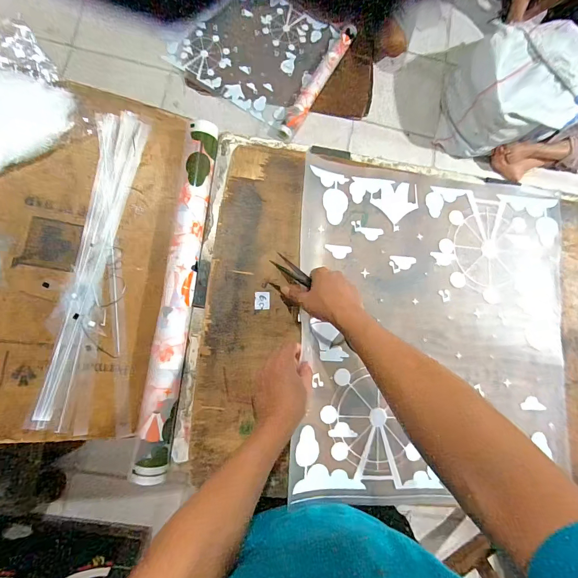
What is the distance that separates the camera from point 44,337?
1.725ft

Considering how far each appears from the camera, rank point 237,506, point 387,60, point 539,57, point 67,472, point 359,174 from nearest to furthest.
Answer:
point 237,506, point 359,174, point 67,472, point 539,57, point 387,60

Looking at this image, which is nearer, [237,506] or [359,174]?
[237,506]

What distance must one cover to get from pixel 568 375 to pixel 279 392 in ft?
1.896

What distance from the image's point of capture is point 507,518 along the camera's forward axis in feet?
0.832

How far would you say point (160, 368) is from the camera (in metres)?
0.532

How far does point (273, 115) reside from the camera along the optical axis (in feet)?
4.776

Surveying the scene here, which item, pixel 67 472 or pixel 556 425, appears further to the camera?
pixel 67 472

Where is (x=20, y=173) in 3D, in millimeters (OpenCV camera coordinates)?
(-421, -182, 531)

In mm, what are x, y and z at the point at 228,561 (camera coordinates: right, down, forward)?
(-58, 264, 327)

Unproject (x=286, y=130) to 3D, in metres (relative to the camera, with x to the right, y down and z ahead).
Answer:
(-0.012, -0.674, 1.435)

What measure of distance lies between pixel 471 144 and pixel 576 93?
1.274 ft

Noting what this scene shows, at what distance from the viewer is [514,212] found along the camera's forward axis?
2.226 feet

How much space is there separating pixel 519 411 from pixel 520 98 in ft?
4.121

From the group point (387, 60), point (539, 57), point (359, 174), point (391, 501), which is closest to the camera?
point (391, 501)

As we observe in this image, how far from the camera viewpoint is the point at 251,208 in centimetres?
60.3

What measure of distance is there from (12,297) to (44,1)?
1617 mm

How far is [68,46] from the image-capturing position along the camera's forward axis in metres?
1.357

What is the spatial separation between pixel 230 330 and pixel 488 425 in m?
0.394

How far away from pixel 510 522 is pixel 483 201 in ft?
1.927

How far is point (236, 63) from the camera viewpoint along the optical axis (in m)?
1.460

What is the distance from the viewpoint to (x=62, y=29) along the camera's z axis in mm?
1377

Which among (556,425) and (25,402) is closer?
(25,402)
